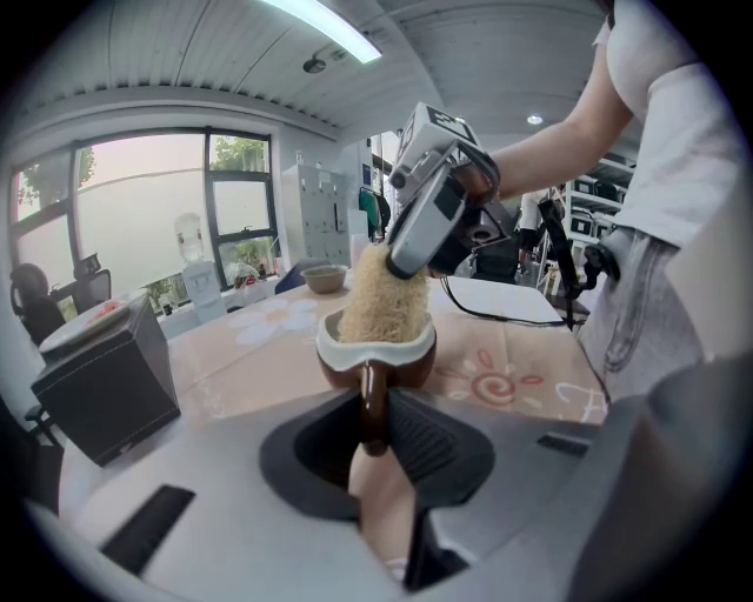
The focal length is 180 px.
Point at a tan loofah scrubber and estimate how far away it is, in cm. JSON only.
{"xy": [385, 310], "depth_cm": 11.0}
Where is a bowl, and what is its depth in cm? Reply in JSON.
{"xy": [322, 279], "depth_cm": 38.4}
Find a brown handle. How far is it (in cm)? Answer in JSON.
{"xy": [374, 440], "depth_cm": 9.0}
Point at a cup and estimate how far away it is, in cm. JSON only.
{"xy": [374, 367], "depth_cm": 11.2}
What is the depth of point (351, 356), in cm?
11.7
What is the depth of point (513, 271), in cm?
146.9
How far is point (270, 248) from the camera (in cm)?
236.0
